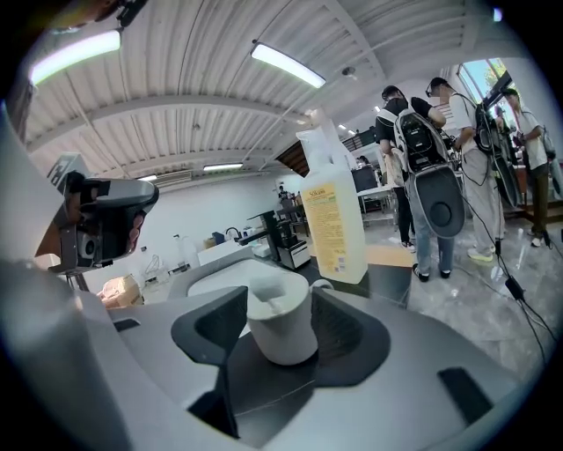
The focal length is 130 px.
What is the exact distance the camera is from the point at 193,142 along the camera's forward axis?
2.351m

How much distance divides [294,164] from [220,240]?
3.645 meters

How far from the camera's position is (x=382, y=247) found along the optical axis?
2.721 ft

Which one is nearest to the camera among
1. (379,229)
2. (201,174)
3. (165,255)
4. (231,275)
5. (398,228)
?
(231,275)

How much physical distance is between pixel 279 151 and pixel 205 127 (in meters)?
2.281

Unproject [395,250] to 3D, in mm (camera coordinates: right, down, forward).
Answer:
(768, 187, 724)

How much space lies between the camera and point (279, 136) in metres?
3.396

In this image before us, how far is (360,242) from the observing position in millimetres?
224

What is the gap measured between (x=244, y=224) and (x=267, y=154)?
2.590 metres

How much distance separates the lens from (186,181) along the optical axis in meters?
3.513

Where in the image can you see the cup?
(280, 329)

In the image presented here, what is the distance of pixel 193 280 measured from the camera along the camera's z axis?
1.592 feet

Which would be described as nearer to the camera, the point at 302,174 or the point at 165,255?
the point at 165,255

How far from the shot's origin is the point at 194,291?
38.5 cm

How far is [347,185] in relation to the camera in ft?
0.682

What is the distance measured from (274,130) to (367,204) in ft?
9.619

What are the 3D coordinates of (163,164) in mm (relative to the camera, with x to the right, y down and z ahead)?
(-2740, -1359, 2316)

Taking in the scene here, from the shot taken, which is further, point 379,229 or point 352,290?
point 379,229
